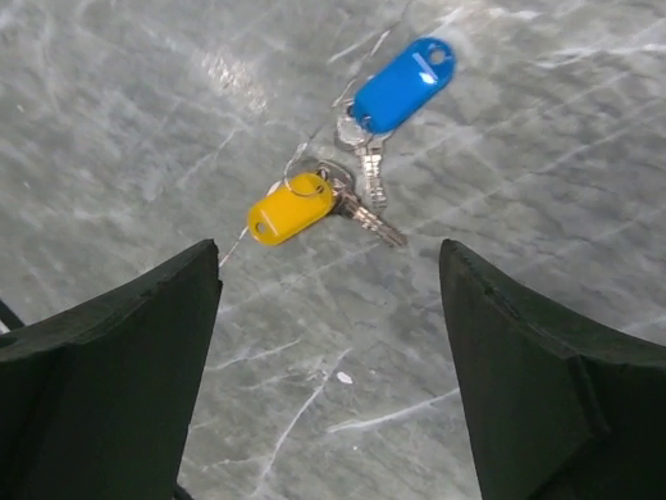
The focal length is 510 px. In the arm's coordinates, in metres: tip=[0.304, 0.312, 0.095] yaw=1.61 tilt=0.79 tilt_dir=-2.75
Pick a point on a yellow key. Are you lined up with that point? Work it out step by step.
Yellow key: at (282, 214)
Where the gripper would land if lowered straight down: (394, 206)
Error right in the picture: about -0.052 m
Error up in the picture: about -0.006 m
Picture right, in the arm's axes = (cos(yaw), sin(yaw)) = (cos(1.61), sin(1.61)) = (-0.039, 0.999)
Picture up, in the arm's axes = (-sin(yaw), cos(yaw)) = (-0.999, -0.039)
Move = error right * picture right + error up * picture up = -0.052 * (-0.039, 0.999) + (-0.006) * (-0.999, -0.039) = (0.008, -0.052) m
Goal = tip + move = (0.304, 0.312) + (0.008, -0.052) = (0.312, 0.260) m
Distance to move = sqrt(0.008^2 + (-0.052)^2) = 0.053 m
Lined up (within 0.02 m)? 0.053 >= 0.02, so no
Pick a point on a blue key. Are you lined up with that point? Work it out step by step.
Blue key: at (422, 69)
Where the gripper would land if lowered straight down: (394, 206)
Error right in the picture: about 0.012 m
Error up in the picture: about 0.059 m
Picture right, in the arm's axes = (cos(yaw), sin(yaw)) = (cos(1.61), sin(1.61)) = (-0.039, 0.999)
Picture up, in the arm's axes = (-sin(yaw), cos(yaw)) = (-0.999, -0.039)
Move = error right * picture right + error up * picture up = 0.012 * (-0.039, 0.999) + 0.059 * (-0.999, -0.039) = (-0.059, 0.010) m
Goal = tip + move = (0.304, 0.312) + (-0.059, 0.010) = (0.245, 0.322) m
Distance to move = sqrt((-0.059)^2 + 0.010^2) = 0.060 m
Lined up (within 0.02 m)? 0.060 >= 0.02, so no
